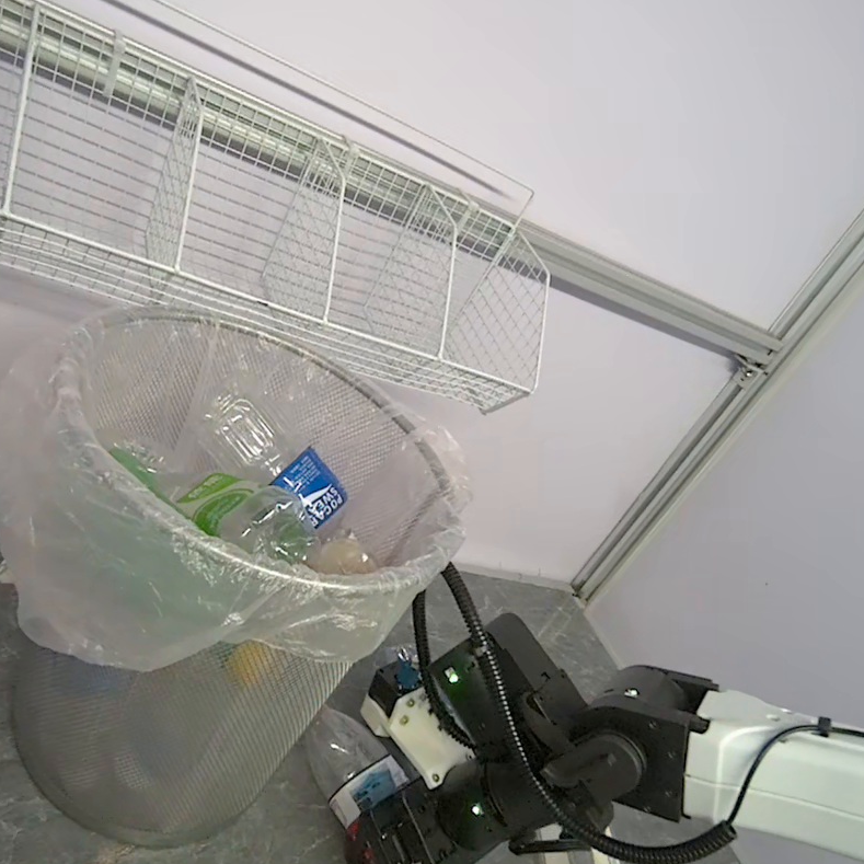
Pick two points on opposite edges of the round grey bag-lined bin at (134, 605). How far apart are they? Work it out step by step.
Physical size ≈ 33.4 cm
Edges: (15, 729), (317, 356)
Size in the image = sqrt((317 - 15)^2 + (729 - 356)^2) = 480 px
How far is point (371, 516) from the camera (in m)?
0.549
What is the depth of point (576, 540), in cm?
105.9
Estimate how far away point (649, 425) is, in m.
0.957
